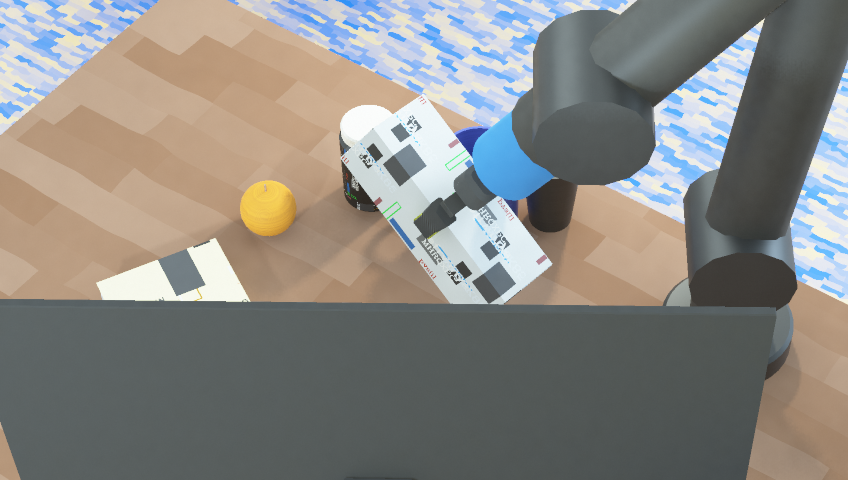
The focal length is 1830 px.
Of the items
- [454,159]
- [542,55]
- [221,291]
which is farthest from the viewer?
[221,291]

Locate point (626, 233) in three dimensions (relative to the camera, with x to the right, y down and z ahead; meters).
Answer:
(0.223, -0.007, 2.019)

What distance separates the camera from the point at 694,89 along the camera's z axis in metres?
3.435

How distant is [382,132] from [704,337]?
0.506 m

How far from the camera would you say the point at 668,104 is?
3412 mm

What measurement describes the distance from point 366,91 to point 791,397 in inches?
25.01

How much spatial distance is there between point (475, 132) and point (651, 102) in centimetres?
45.4

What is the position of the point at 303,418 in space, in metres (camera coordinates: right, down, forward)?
(-0.094, 0.139, 1.429)

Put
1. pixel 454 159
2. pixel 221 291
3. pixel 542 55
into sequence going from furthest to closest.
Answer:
pixel 221 291 > pixel 454 159 > pixel 542 55

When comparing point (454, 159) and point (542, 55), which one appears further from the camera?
point (454, 159)

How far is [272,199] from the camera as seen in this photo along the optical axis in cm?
199.2

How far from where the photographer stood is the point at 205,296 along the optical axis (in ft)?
6.357

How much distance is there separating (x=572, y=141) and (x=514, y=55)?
6.484 ft

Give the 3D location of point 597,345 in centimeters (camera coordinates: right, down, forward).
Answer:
(12.7, 7.7, 134.4)

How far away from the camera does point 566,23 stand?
158.7cm

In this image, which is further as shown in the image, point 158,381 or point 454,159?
point 454,159

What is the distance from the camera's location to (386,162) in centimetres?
175.1

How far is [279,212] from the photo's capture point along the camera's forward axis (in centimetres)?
199.3

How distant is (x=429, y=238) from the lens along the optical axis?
1.753 meters

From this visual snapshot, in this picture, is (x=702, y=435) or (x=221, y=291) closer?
(x=702, y=435)

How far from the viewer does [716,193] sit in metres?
1.740

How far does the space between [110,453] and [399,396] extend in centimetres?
25.1

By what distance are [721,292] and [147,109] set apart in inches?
29.80
